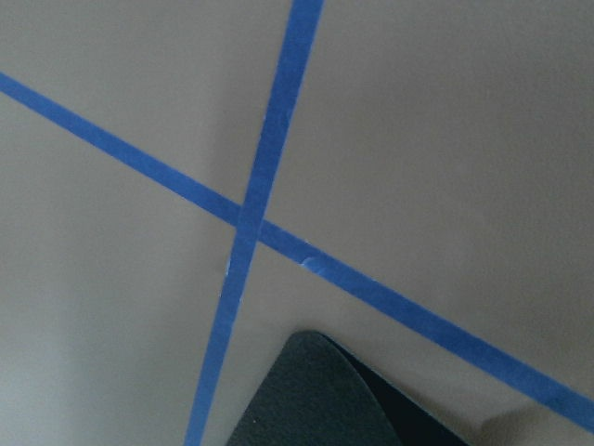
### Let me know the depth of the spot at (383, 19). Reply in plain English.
120 mm or so.

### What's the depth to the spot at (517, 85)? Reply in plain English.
Maybe 110 mm.

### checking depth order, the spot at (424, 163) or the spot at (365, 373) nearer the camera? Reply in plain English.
It looks like the spot at (424, 163) is nearer.

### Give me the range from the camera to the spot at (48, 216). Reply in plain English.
Maybe 228 mm.

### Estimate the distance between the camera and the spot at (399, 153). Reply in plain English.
Depth: 131 mm.

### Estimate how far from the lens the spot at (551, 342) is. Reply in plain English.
Looks like 127 mm.

